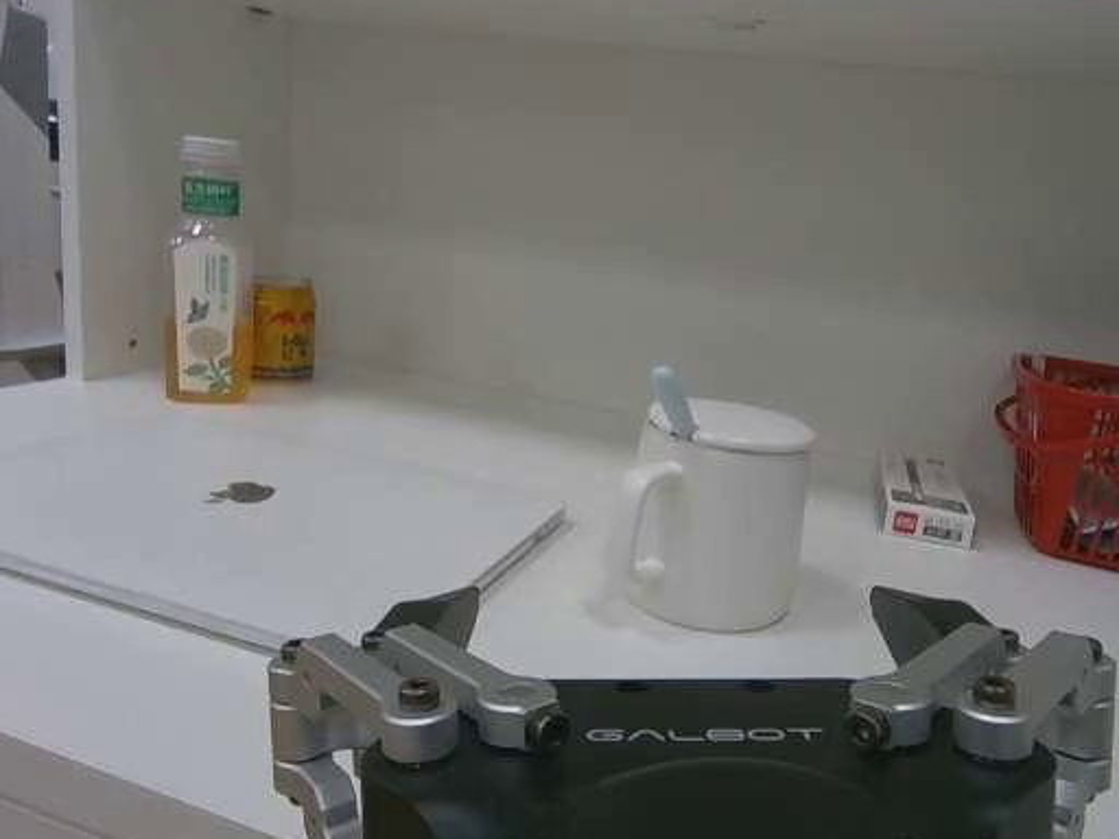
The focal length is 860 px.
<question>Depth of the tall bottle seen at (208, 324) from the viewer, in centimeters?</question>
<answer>66.2 centimeters.</answer>
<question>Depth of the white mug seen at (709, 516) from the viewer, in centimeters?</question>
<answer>39.9 centimeters.</answer>
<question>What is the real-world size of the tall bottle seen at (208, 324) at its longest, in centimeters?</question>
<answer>20.0 centimeters.</answer>
